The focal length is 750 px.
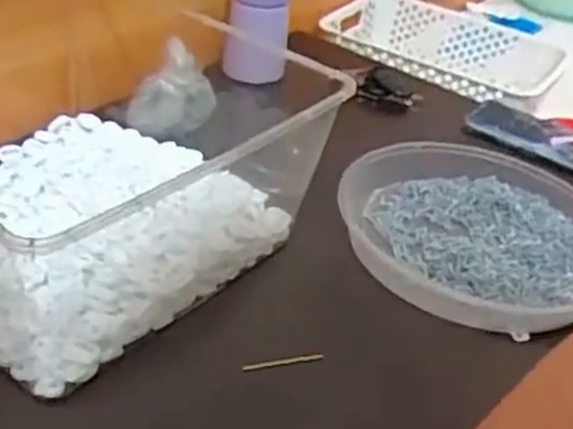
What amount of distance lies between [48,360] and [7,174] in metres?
0.23

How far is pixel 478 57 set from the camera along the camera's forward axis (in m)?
1.13

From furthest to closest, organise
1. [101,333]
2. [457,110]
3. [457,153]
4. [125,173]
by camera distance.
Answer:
[457,110]
[457,153]
[125,173]
[101,333]

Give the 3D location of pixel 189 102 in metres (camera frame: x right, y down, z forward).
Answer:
(-0.096, -0.111, 0.735)

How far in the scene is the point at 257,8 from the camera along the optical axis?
0.82m

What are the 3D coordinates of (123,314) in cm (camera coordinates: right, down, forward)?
(-10.8, 6.6, 49.3)

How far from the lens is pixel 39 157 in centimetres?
65.1

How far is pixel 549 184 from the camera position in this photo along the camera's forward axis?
0.71m

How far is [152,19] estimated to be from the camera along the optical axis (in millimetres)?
771

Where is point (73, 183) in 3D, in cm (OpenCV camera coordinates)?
(-16.6, -2.4, 58.0)

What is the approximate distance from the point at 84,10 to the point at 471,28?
591 mm

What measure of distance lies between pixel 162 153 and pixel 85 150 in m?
0.07

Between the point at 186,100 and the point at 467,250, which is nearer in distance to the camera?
the point at 467,250

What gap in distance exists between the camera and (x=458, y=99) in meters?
0.91

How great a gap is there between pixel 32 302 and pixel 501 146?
49.3 cm

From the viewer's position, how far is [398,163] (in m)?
0.70

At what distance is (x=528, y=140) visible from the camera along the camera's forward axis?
0.79 metres

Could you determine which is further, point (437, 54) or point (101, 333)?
point (437, 54)

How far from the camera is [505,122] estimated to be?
817 millimetres

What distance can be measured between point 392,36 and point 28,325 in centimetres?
84.6

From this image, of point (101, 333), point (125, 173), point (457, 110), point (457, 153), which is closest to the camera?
point (101, 333)

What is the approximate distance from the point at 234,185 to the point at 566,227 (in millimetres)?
292

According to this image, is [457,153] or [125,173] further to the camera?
[457,153]
